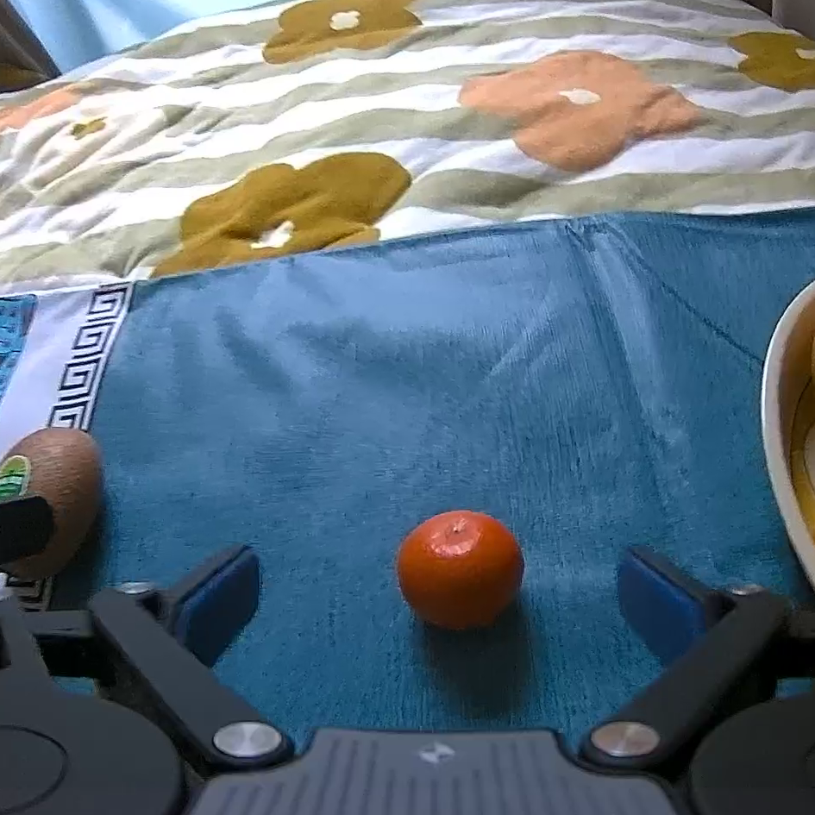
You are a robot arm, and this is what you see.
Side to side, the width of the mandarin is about 0.037 meters.
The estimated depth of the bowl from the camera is 0.194 meters.
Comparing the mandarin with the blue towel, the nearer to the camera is the mandarin.
